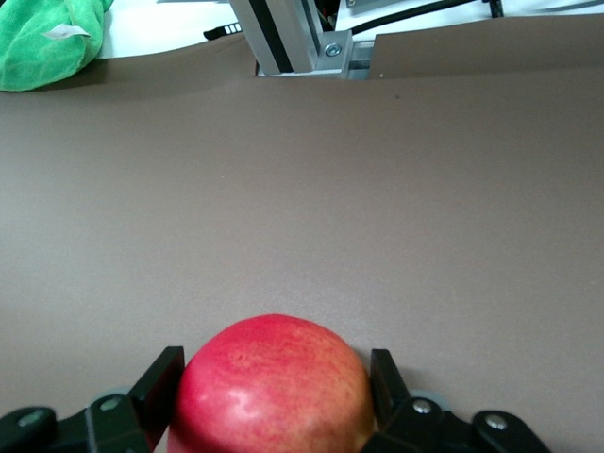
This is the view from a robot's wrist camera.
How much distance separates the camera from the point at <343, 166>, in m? 0.229 m
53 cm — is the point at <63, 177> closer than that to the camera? yep
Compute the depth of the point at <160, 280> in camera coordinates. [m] 0.232 m
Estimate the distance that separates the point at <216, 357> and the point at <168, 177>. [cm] 17.0 cm
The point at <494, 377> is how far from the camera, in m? 0.161 m
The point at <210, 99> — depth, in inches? 11.3 in
